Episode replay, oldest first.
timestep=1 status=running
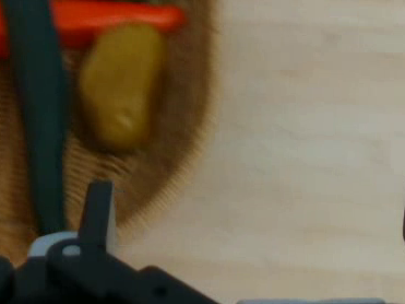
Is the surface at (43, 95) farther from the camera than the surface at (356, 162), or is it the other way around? the surface at (356, 162)
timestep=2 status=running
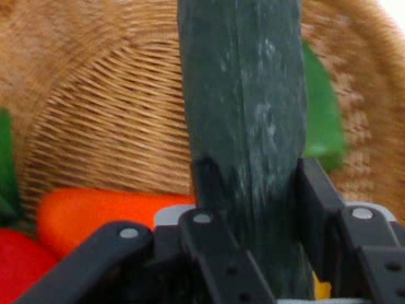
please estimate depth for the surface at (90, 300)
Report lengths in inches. 4.9 inches
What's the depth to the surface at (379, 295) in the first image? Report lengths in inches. 17.5 inches
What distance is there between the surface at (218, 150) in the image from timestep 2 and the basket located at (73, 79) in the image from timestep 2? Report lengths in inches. 9.1 inches
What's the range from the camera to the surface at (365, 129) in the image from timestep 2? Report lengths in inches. 15.0 inches
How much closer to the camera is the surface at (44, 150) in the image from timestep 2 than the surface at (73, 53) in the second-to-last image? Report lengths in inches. 4.1 inches
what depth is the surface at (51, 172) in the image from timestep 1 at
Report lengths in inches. 15.5 inches
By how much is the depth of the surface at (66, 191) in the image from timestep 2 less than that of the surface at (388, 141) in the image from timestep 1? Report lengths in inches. 4.9 inches
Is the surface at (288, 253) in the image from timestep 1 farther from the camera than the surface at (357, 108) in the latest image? yes
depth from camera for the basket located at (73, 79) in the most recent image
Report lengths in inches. 15.5 inches
